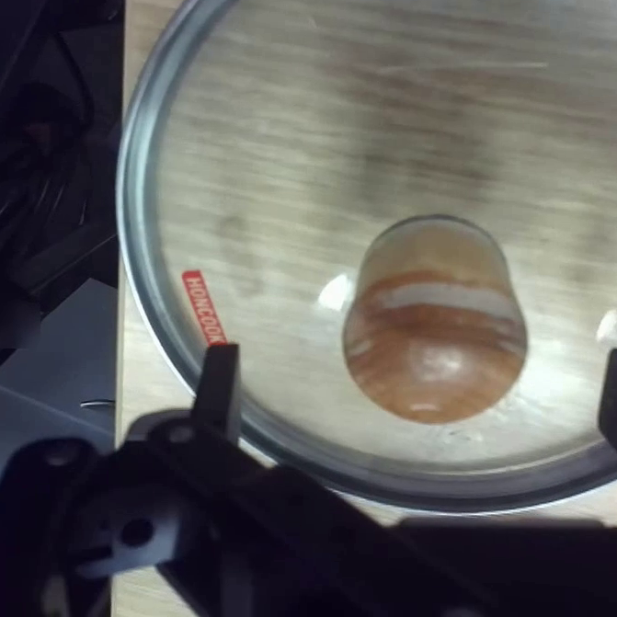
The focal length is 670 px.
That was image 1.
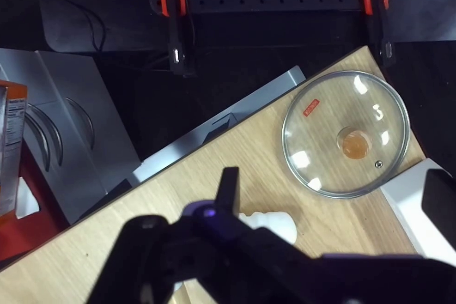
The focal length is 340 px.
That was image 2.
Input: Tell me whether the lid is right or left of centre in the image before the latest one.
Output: Right
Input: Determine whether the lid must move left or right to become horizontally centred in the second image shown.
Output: Left
